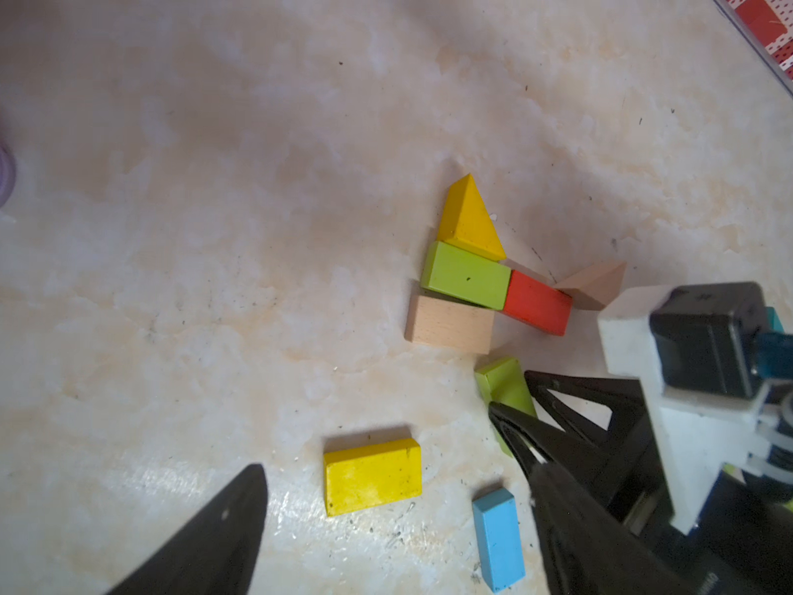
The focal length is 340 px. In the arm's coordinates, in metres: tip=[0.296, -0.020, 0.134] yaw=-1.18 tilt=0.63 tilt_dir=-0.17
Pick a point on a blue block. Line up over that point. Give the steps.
Blue block: pixel (497, 539)
Going straight down, the gripper lands at: (328, 391)
Gap right in the image ≈ 0.116 m
Gap up in the image ≈ -0.103 m
Image right, in the arm's axes = (cos(yaw), sin(yaw)) = (cos(-1.18), sin(-1.18)) = (0.381, -0.925)
Image up, in the arm's axes = (-sin(yaw), cos(yaw)) = (0.925, 0.381)
Move = gap right · image right + gap up · image up = 0.116 · (0.381, -0.925) + (-0.103) · (0.925, 0.381) = (-0.051, -0.147) m
Target = tip + move = (0.296, -0.020) + (-0.051, -0.147) = (0.245, -0.167) m
Length of the move = √((-0.051)² + (-0.147)²) = 0.156 m
Lined up already (within 0.02 m)? 0.156 ≥ 0.02, so no
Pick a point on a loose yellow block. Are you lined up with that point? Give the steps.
Loose yellow block: pixel (371, 476)
Going straight down, the gripper lands at: (328, 391)
Gap right in the image ≈ 0.025 m
Gap up in the image ≈ -0.047 m
Image right, in the arm's axes = (cos(yaw), sin(yaw)) = (cos(-1.18), sin(-1.18)) = (0.381, -0.925)
Image up, in the arm's axes = (-sin(yaw), cos(yaw)) = (0.925, 0.381)
Move = gap right · image right + gap up · image up = 0.025 · (0.381, -0.925) + (-0.047) · (0.925, 0.381) = (-0.034, -0.041) m
Target = tip + move = (0.296, -0.020) + (-0.034, -0.041) = (0.262, -0.061) m
Length of the move = √((-0.034)² + (-0.041)²) = 0.053 m
Lined up (within 0.02 m)? 0.053 ≥ 0.02, so no
